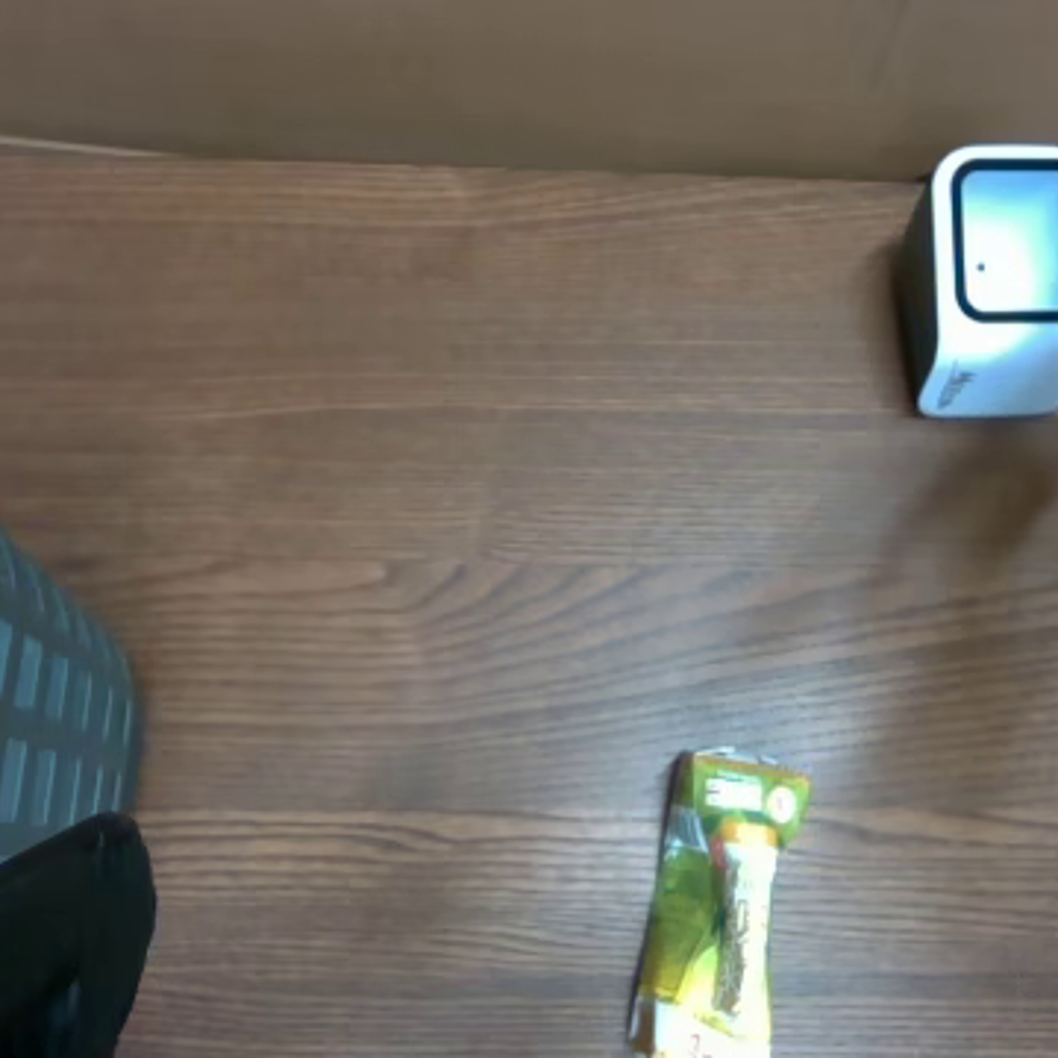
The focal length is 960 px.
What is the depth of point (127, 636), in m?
0.466
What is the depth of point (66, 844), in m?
0.083
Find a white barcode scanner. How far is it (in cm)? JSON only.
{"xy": [1000, 251], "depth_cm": 48.5}
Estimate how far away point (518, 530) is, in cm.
49.7
